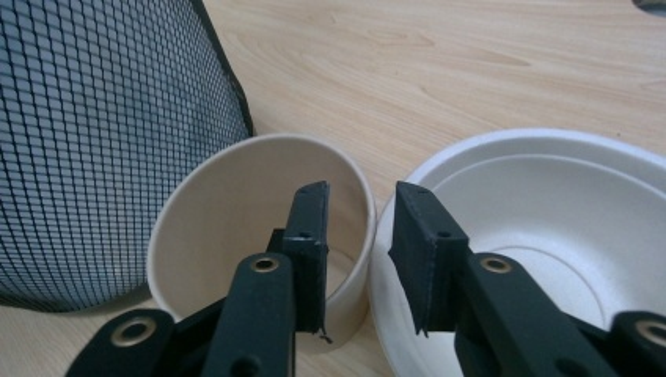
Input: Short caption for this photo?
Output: Black gripper over a cup and bowl
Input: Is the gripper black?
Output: Yes, it's black.
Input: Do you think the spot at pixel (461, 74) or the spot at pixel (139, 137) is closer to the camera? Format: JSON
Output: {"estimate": "spot at pixel (139, 137)"}
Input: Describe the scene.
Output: A black two-fingered gripper reaches over a pale cup and a round white bowl that sit side by side. They rest on a light wood-grain surface, with a dark mesh object at the left.
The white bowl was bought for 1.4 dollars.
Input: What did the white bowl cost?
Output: 1.4 dollars
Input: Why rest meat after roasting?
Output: Resting lets the juices settle back into the meat so fewer run out when it's cut.
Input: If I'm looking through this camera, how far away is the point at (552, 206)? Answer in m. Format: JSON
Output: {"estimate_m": 0.161}
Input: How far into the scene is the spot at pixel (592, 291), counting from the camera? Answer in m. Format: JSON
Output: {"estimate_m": 0.152}
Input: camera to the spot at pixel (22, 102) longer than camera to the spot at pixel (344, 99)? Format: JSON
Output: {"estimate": false}
